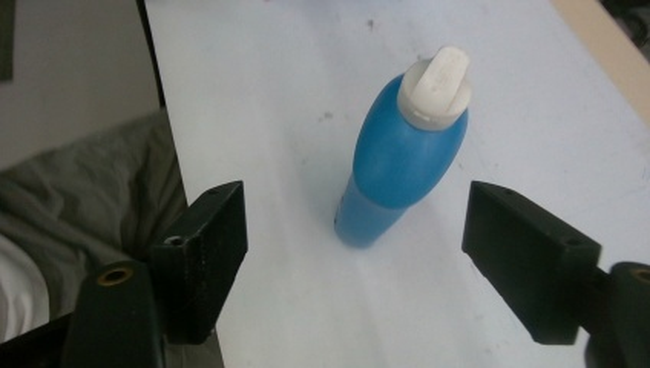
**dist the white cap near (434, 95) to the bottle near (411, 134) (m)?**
roughly 0.023m

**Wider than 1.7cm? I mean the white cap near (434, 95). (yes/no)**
yes

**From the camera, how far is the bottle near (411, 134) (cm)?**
About 16.2cm.

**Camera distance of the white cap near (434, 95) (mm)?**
It's 146mm away.

